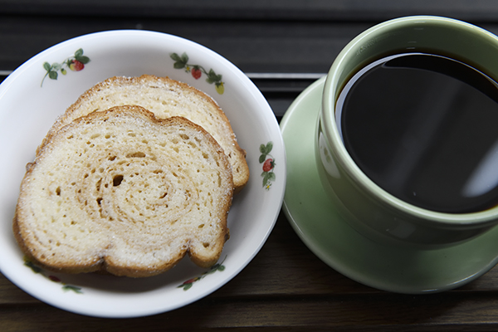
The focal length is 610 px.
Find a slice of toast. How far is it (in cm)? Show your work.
Location: (124, 196)
Edges: (17, 209), (232, 183)
Size in the image = √((232 - 17)² + (209 - 183)²) = 217 px
True size ≈ 10.2 cm
Distance from the camera = focal length × true size / size in the image = 610 × 10.2 / 217 = 28.7 cm
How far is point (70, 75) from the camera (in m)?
0.309
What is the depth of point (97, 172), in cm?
28.7
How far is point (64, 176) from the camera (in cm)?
28.4
